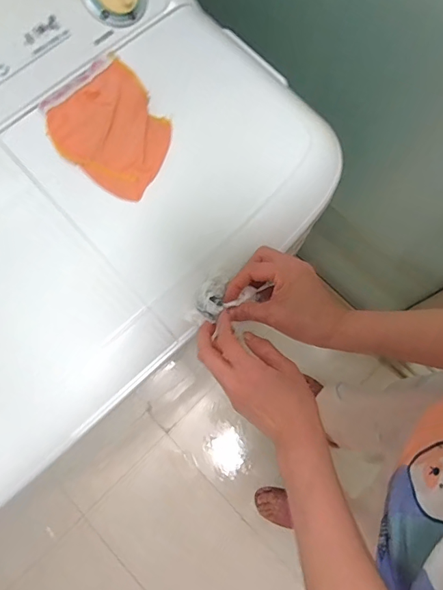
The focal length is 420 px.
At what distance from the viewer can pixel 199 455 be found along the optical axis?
1147mm

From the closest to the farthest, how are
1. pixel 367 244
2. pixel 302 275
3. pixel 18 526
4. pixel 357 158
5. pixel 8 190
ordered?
1. pixel 302 275
2. pixel 8 190
3. pixel 357 158
4. pixel 367 244
5. pixel 18 526

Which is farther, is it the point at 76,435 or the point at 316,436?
the point at 76,435

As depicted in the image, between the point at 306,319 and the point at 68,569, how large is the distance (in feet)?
3.419

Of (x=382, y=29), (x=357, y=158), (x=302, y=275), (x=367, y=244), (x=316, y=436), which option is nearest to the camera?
(x=316, y=436)

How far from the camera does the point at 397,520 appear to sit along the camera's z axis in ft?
1.110

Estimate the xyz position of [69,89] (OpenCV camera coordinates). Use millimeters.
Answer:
(-172, -233, 477)

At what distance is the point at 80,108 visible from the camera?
0.473m

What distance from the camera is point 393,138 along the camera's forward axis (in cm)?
77.5

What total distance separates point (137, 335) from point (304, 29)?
1.938 ft

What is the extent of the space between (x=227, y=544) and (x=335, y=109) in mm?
1051

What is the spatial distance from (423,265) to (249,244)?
576 millimetres

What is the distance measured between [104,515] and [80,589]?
0.171 m

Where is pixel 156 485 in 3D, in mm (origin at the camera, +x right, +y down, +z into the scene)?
(-174, 508, 1126)

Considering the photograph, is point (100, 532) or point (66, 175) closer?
point (66, 175)

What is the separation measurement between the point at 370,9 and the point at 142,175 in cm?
44.6

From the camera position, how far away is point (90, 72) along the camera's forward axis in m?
0.479

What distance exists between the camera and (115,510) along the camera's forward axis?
109.6cm

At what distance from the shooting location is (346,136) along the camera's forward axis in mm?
813

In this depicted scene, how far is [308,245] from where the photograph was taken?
0.992m

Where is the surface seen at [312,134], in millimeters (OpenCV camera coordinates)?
(105, -186, 489)

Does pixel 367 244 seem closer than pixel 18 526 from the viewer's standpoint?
Yes

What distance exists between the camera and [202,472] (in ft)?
3.733
